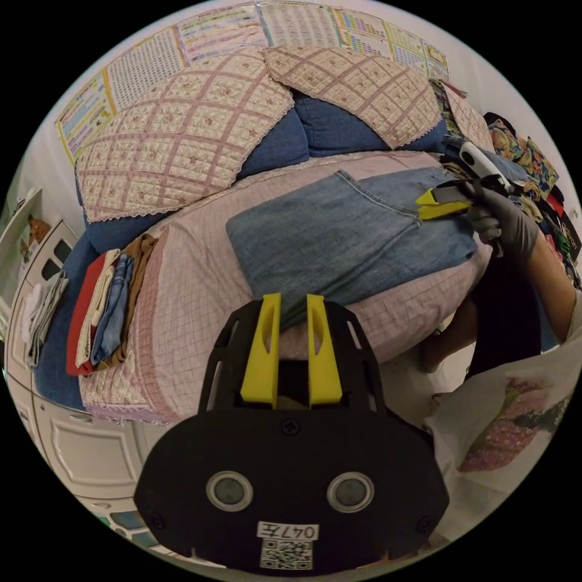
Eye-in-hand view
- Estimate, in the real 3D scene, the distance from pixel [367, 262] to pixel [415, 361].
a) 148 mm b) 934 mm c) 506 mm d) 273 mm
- b)
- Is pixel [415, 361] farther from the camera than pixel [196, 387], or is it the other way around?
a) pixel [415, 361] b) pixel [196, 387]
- a)
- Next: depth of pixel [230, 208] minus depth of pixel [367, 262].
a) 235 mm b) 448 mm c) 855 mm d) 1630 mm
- a)
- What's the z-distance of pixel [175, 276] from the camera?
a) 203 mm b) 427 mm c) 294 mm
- b)
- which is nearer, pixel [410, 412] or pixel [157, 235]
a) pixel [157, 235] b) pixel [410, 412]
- a)
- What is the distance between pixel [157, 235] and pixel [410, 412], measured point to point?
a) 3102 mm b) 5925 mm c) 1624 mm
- c)
